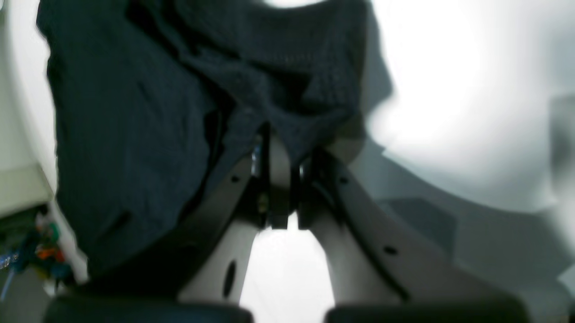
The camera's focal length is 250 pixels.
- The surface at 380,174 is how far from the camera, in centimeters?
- about 10.6 centimeters
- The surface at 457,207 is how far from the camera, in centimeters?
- about 9.2 centimeters
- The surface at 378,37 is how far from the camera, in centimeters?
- about 9.3 centimeters
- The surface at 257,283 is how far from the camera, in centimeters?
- about 18.2 centimeters
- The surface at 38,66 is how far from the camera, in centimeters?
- about 42.8 centimeters
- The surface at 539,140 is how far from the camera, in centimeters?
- about 7.3 centimeters
